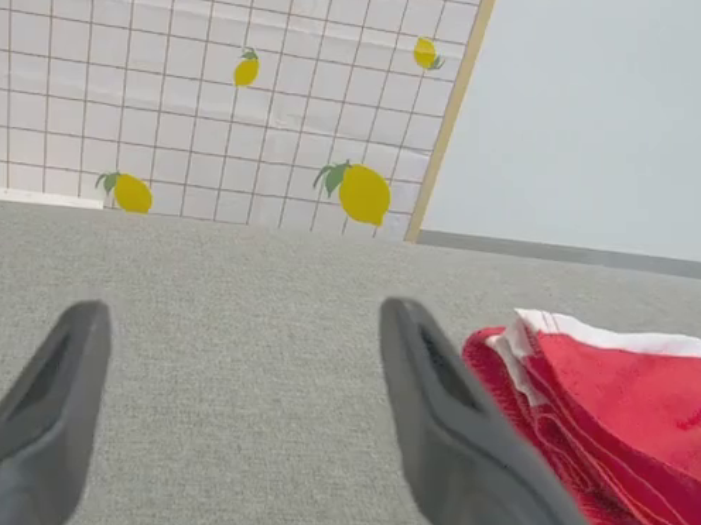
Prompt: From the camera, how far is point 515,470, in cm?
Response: 8.3 centimeters or so.

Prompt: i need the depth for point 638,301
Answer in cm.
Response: Roughly 52.0 centimeters from the viewpoint.

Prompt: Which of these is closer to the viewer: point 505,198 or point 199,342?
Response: Point 199,342, I think.

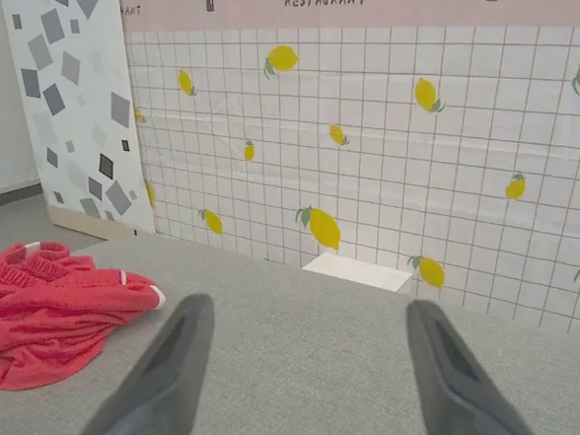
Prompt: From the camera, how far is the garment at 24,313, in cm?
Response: 39.3 centimeters or so.

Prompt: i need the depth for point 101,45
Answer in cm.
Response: Roughly 131.8 centimeters from the viewpoint.

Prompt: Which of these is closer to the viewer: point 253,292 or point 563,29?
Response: Point 253,292, I think.

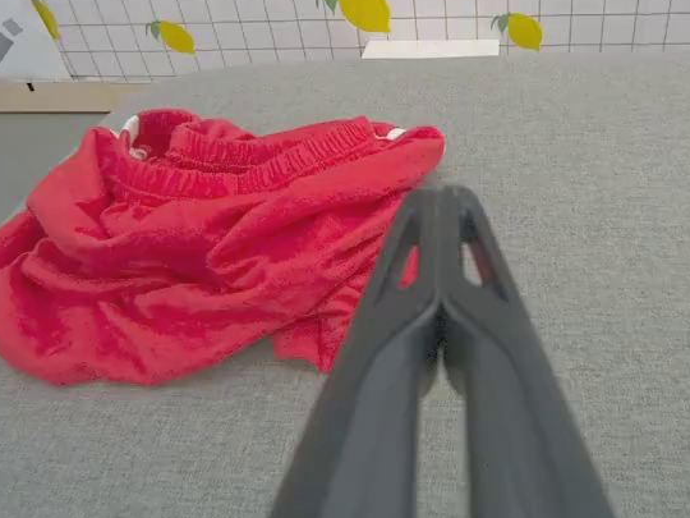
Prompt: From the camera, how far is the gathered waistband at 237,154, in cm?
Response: 33.5 centimeters or so.

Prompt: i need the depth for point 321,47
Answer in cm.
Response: Roughly 103.3 centimeters from the viewpoint.

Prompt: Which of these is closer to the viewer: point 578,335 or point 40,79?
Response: Point 578,335, I think.

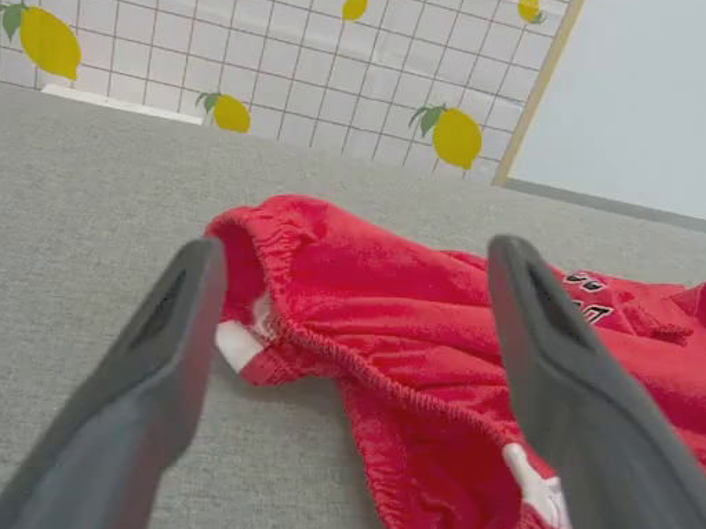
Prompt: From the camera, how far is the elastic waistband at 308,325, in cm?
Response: 26.0 centimeters or so.

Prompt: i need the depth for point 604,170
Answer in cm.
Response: Roughly 123.0 centimeters from the viewpoint.

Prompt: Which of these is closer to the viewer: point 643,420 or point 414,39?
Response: Point 643,420, I think.

